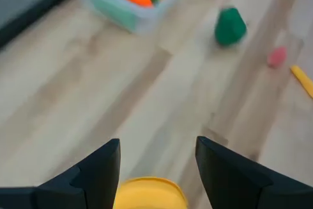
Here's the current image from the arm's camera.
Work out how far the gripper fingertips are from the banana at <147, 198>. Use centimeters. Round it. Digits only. 13
